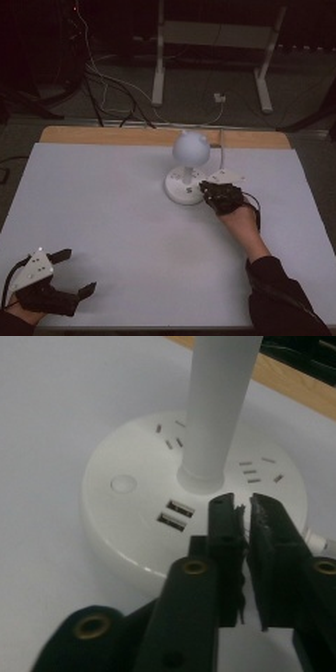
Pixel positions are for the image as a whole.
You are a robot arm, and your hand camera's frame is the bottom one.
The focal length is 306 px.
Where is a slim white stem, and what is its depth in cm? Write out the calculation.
Pixel: (217, 405)
Opposite edges: (186, 407), (239, 416)
Size in pixels = sqrt((239 - 186)**2 + (416 - 407)**2) = 54 px
Physical size ~ 2.1 cm
Distance from the camera = focal length * physical size / size in pixels = 306 * 2.1 / 54 = 11.9 cm
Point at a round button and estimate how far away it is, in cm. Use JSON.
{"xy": [122, 483], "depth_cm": 14.6}
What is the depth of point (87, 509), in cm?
13.5
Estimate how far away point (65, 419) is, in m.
0.209
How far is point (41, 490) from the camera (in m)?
0.171
